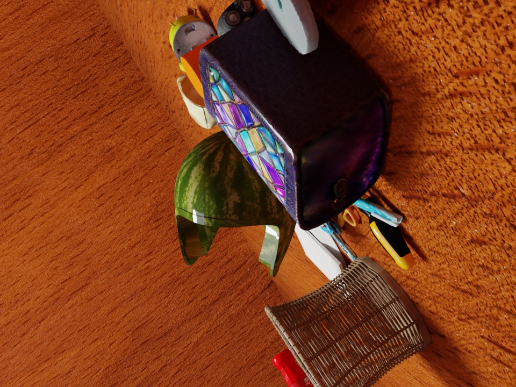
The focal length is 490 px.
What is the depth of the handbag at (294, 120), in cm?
57.5
